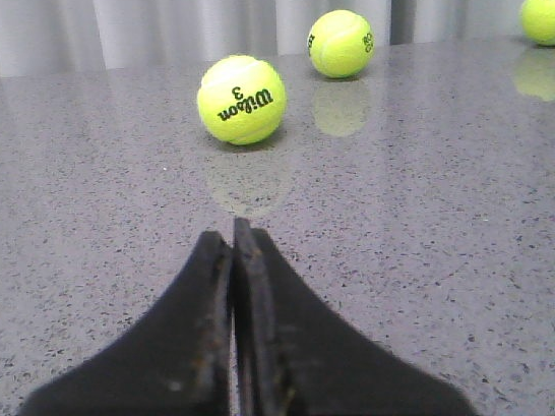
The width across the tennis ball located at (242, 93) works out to 7 centimeters.
